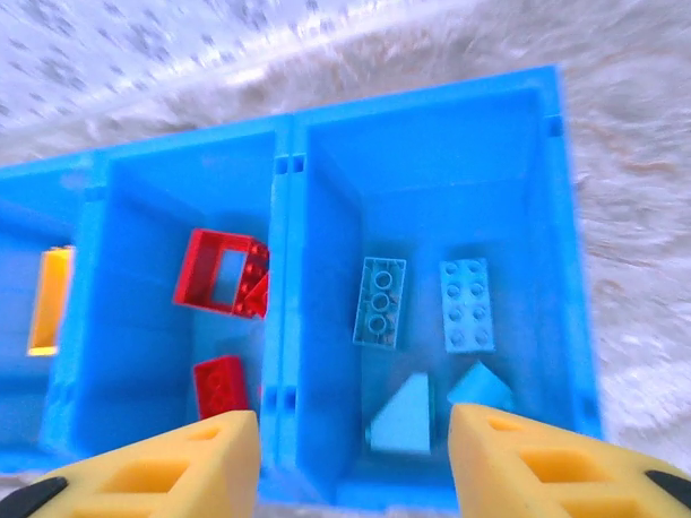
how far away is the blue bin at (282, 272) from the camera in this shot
249 millimeters.

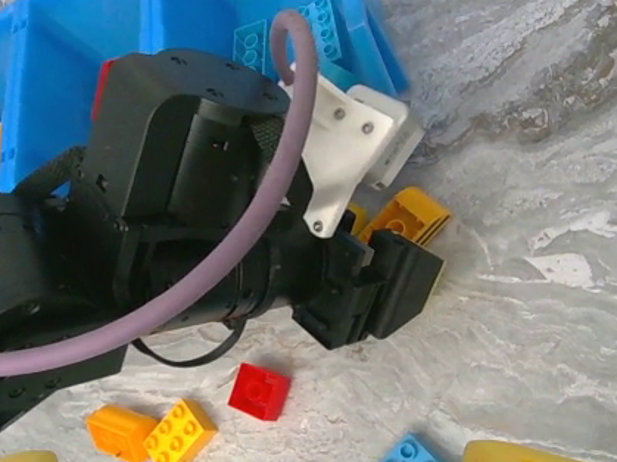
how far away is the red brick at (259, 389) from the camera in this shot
387 millimeters.

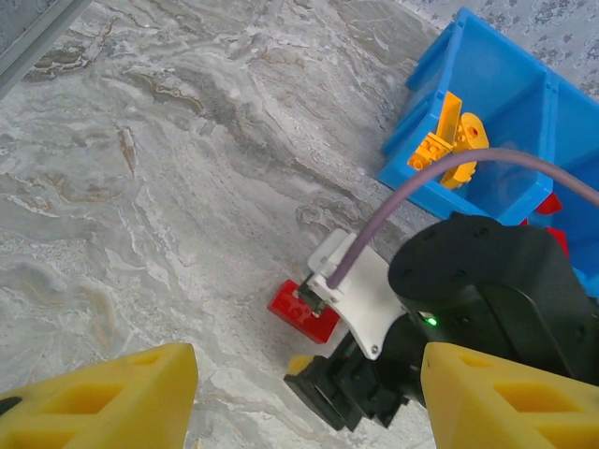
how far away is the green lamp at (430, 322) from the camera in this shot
162 millimeters.

